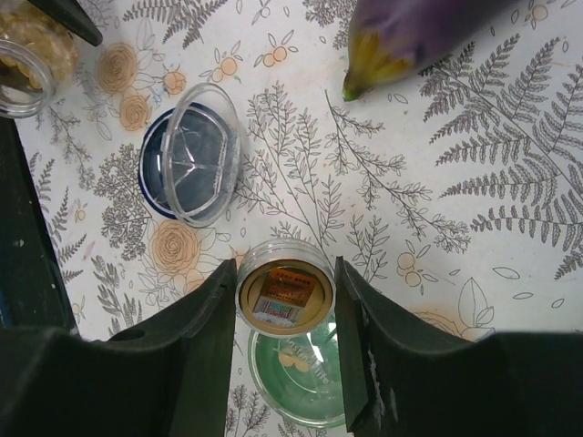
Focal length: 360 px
need distance the spot at (520, 266) to the spot at (269, 208)
Answer in inches. Just the number.
6
need distance the spot at (96, 169) to the spot at (184, 216)
Answer in inches. Just the number.
4
need distance the spot at (99, 88) to the spot at (242, 401)
Answer in inches. Just the number.
11
